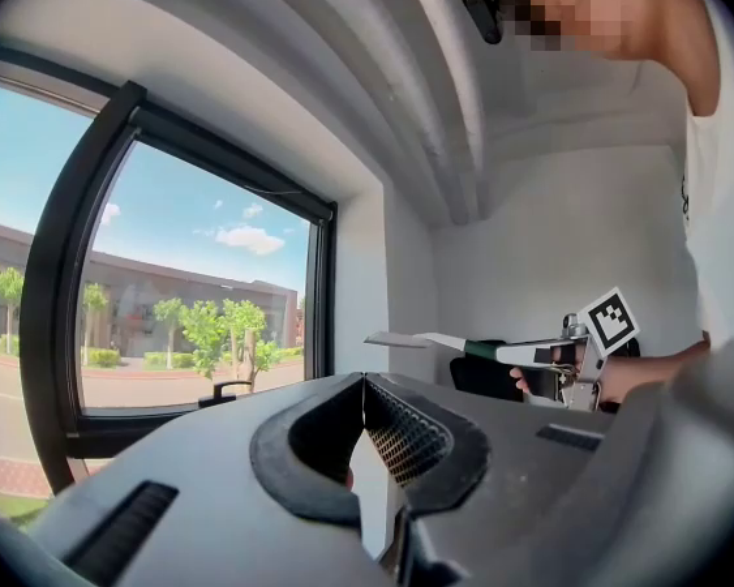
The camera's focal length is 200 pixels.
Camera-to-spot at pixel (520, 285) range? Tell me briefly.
Somewhere near 127.0 cm.
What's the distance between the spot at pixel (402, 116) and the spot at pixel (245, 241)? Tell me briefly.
The distance is about 81.8 cm.
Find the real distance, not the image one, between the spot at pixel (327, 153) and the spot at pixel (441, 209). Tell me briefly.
Somewhere around 107.7 cm.
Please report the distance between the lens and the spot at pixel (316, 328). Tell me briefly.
It's roughly 82.5 cm from the lens.
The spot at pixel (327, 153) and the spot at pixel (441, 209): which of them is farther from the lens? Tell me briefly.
The spot at pixel (441, 209) is the farther one.
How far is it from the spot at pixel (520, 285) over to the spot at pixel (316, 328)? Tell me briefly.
145.6 cm or so.
